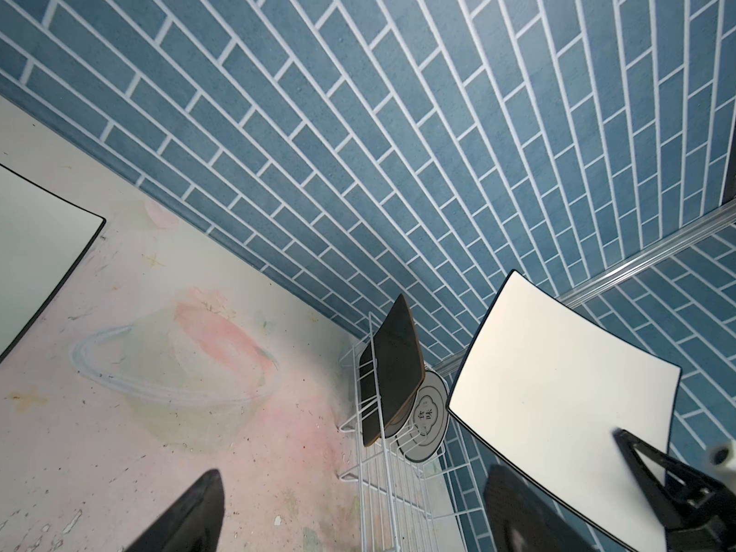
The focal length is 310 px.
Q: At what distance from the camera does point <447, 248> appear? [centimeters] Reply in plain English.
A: Around 70 centimetres.
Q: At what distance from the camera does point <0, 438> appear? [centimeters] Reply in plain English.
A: Around 22 centimetres.
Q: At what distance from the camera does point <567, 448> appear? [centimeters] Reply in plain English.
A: Around 29 centimetres.
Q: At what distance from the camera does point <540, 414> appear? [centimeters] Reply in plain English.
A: Around 31 centimetres.
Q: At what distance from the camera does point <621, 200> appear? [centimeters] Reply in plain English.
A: Around 70 centimetres.
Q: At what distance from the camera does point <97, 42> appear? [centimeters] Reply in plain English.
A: Around 40 centimetres.
